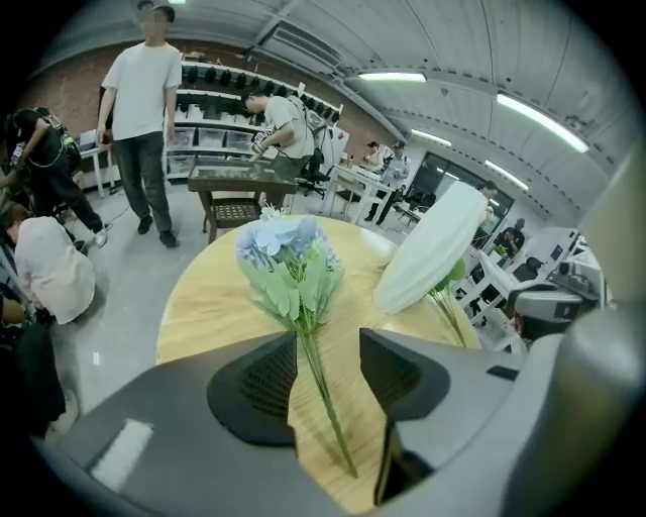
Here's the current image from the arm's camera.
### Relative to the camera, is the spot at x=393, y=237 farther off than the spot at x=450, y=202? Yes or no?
yes

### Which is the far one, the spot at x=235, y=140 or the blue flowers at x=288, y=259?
the spot at x=235, y=140

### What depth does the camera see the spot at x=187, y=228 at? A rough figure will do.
4 ft

